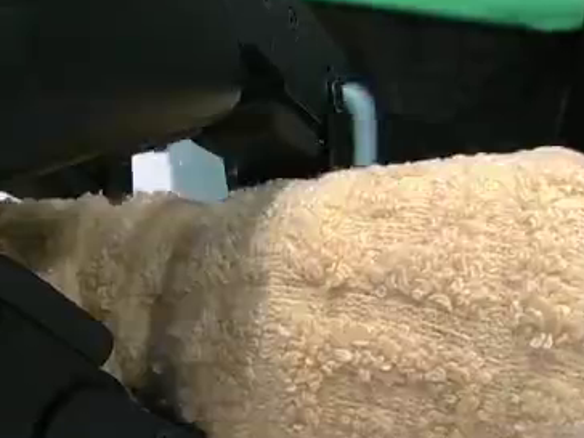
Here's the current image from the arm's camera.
camera depth of the point at (475, 71): 0.805 m.
camera depth of the point at (427, 36): 0.832 m.
camera depth of the point at (310, 369): 0.095 m.
camera depth of the point at (480, 85): 0.805 m.
camera depth of the point at (384, 430): 0.095 m.
camera depth of the point at (546, 406): 0.090 m.
